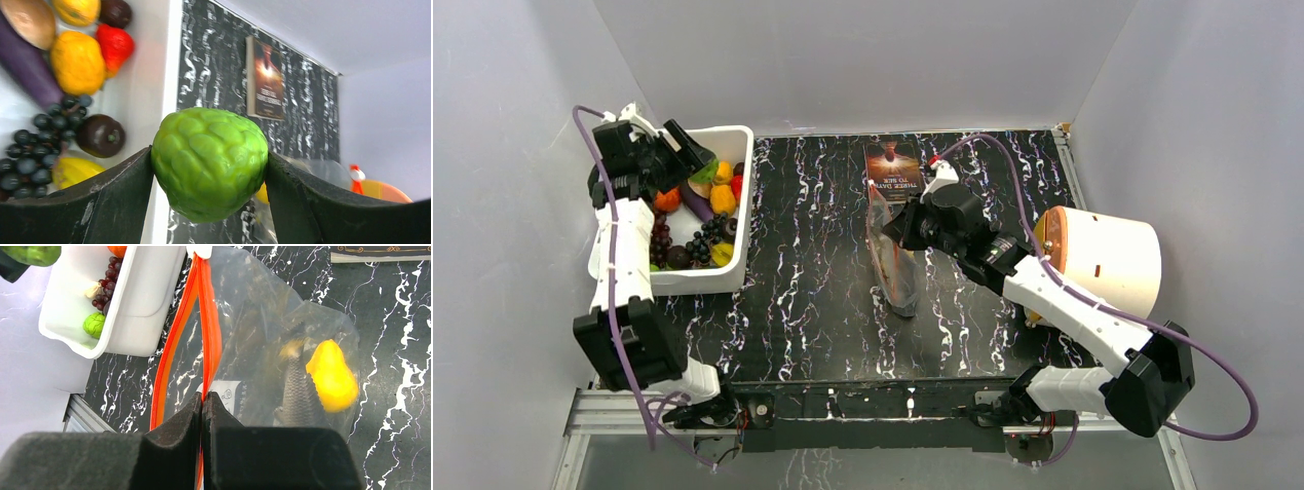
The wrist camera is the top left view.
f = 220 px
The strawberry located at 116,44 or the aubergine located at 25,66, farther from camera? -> The strawberry.
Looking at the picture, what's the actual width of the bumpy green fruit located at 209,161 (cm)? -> Around 6cm.
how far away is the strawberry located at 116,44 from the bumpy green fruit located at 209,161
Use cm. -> Around 29cm.
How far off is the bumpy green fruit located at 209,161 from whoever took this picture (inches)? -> Around 4in.
